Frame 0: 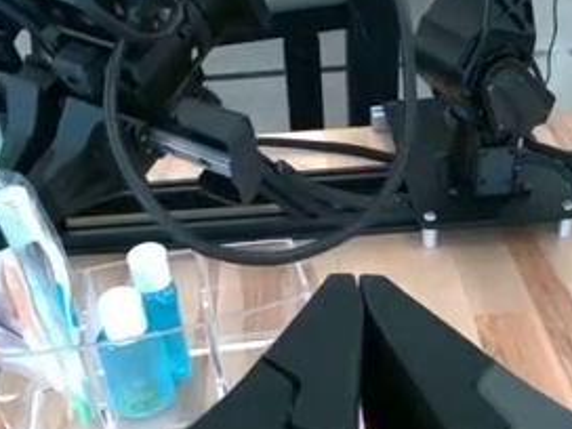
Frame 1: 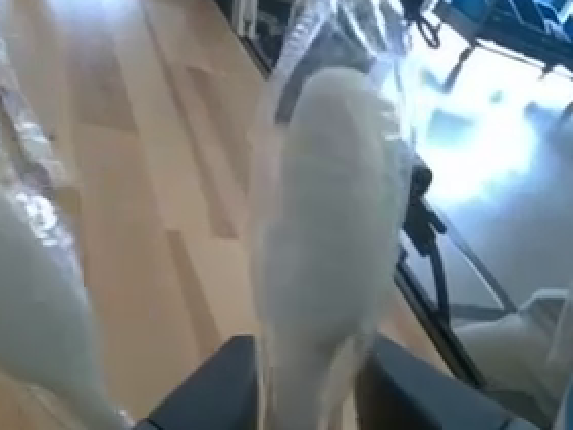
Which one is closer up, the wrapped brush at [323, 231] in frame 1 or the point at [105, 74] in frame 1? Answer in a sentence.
The wrapped brush at [323, 231] in frame 1 is in front.
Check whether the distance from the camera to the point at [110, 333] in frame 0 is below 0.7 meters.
yep
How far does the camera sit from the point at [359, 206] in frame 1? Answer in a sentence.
The depth is 0.095 meters.
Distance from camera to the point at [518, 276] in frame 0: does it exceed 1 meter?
nope
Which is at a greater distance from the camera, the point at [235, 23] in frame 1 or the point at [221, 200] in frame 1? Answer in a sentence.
The point at [235, 23] in frame 1 lies farther out.
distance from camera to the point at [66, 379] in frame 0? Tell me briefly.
0.383 meters or so.
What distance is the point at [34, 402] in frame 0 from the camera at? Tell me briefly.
Looks like 0.430 meters.
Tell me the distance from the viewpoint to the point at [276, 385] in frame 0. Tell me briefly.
Looks like 0.069 meters.
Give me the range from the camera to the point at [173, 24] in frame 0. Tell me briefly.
0.325 meters from the camera.
